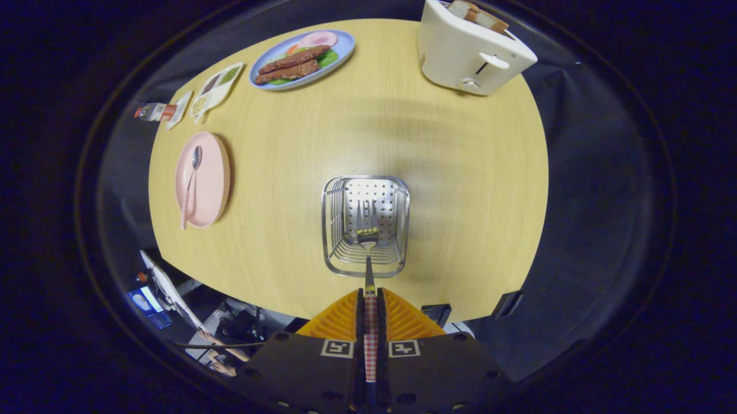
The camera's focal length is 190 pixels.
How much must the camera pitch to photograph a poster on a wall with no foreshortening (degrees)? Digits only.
84
